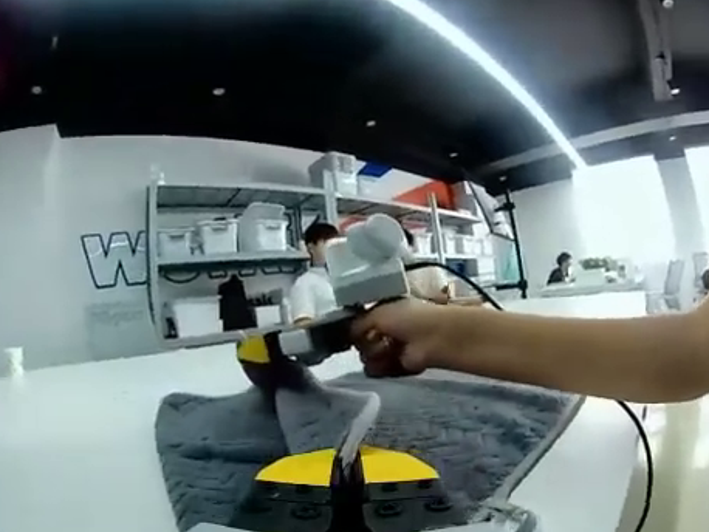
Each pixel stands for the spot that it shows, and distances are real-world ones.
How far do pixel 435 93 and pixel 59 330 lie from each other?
396.9 centimetres

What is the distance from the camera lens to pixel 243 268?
2.907 meters

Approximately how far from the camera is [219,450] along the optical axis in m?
0.210

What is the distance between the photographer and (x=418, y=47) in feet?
7.639

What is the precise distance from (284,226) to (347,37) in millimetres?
1619

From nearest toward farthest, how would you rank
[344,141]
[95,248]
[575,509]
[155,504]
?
[575,509], [155,504], [95,248], [344,141]

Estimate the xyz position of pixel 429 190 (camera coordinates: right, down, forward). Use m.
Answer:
(1.139, -1.158, 4.867)

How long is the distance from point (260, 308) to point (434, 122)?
276.7 cm

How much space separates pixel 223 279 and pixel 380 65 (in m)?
2.339

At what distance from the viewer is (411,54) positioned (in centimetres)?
241.7

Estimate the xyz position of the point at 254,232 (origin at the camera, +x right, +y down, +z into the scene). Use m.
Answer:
(-0.740, -0.258, 2.381)

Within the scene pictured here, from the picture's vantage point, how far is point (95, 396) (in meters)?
0.404

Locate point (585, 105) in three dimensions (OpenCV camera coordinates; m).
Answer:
(2.948, -2.157, 3.090)

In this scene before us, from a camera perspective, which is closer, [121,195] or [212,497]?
[212,497]

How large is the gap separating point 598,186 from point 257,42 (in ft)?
16.960

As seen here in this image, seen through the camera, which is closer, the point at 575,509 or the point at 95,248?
the point at 575,509

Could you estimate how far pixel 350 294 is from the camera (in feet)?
0.896

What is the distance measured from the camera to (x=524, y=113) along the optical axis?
341.5 cm

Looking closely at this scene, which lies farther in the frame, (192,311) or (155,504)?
(192,311)

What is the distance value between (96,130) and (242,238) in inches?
70.42

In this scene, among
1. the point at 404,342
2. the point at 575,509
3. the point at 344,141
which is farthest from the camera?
the point at 344,141

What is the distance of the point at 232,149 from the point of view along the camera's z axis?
3.016 meters

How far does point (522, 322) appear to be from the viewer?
0.723 feet
